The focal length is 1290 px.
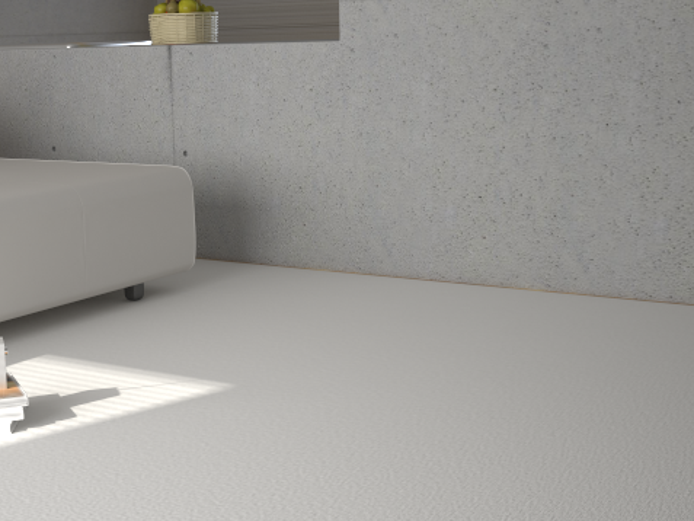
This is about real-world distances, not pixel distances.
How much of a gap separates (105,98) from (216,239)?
93cm

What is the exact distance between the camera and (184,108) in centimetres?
602

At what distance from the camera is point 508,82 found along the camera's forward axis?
5.16m

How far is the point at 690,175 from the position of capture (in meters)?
4.86

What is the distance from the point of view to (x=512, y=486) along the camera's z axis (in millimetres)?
3045

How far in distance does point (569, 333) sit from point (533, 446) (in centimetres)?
123

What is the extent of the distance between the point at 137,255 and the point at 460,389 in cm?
168

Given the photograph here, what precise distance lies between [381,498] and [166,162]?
136 inches

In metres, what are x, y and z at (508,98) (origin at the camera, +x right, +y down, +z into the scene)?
(0.64, -0.65, 5.17)

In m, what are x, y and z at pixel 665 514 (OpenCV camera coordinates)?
(0.69, 0.55, 2.87)

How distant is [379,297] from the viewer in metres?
5.15

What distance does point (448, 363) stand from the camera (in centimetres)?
415

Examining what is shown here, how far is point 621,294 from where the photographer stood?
507 cm

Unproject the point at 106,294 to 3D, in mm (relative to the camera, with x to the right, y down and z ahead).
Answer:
(-998, 143, 5300)

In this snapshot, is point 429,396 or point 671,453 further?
point 429,396

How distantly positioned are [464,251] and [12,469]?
2.63 metres

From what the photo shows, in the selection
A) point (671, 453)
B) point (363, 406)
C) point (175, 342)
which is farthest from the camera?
point (175, 342)

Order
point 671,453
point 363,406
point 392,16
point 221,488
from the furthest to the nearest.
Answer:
point 392,16 > point 363,406 > point 671,453 > point 221,488

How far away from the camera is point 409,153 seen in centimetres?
544

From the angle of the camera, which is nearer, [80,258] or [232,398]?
[232,398]

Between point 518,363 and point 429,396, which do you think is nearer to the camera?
point 429,396

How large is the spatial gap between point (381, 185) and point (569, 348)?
1491 millimetres

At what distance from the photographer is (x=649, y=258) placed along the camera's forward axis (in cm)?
499
